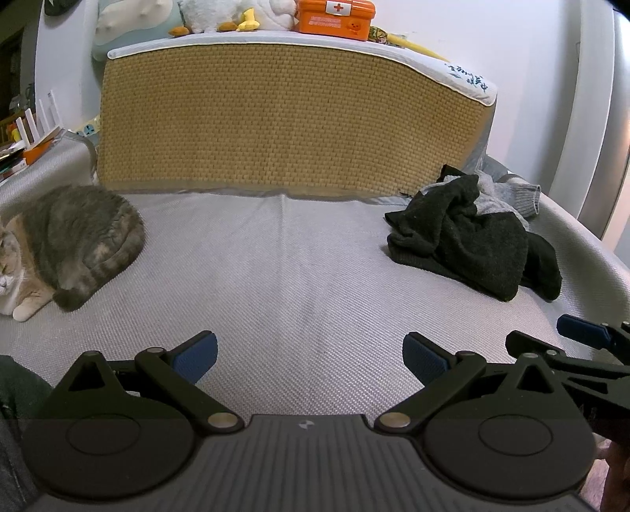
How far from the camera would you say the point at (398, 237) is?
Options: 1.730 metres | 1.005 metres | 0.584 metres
0.584 metres
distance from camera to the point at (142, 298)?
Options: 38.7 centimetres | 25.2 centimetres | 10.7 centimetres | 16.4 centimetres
38.7 centimetres
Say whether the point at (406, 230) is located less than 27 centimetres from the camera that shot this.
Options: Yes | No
No
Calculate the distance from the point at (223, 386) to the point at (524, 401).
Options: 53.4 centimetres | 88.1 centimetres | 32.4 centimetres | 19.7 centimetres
32.4 centimetres
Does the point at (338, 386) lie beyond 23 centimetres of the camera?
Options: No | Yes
Yes
